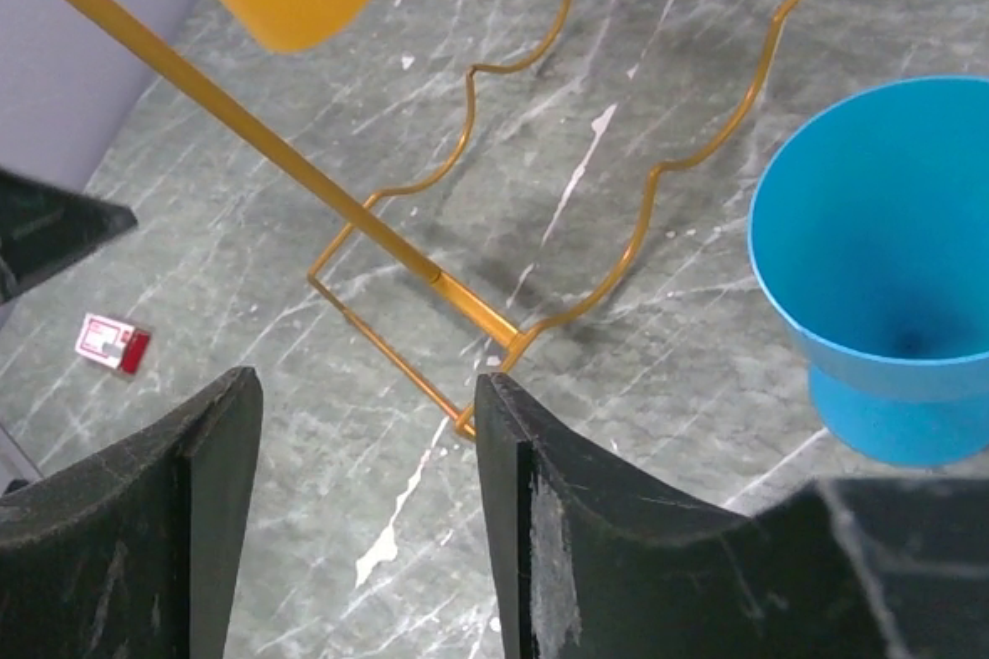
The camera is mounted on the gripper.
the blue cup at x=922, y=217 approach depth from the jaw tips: 3.7 in
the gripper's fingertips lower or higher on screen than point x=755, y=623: Higher
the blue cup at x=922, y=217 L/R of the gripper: Right
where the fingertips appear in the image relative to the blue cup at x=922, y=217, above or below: Below
